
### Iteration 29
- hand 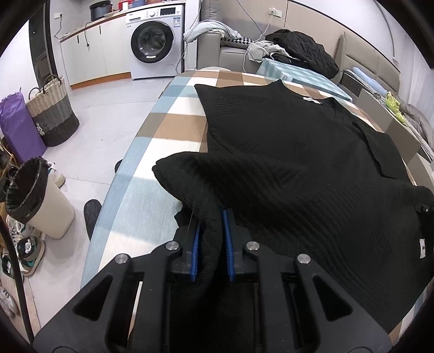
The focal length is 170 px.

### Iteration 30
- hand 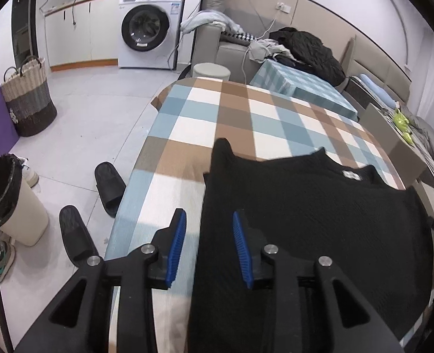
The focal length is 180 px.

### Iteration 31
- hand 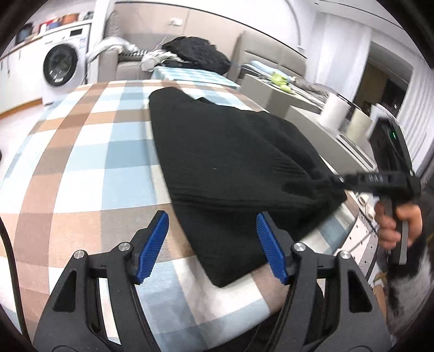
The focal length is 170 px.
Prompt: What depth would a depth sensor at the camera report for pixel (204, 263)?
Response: 0.148 m

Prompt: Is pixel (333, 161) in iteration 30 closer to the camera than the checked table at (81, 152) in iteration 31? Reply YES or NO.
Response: NO

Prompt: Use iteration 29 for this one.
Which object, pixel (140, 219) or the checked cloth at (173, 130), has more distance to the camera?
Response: The checked cloth at (173, 130)

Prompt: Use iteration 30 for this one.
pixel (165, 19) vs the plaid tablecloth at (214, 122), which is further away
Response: Pixel (165, 19)

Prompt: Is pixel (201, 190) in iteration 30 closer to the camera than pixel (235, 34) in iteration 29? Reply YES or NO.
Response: YES

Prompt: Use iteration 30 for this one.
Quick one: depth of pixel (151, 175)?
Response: 0.232 m

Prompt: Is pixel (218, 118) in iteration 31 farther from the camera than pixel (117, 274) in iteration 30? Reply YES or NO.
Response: YES

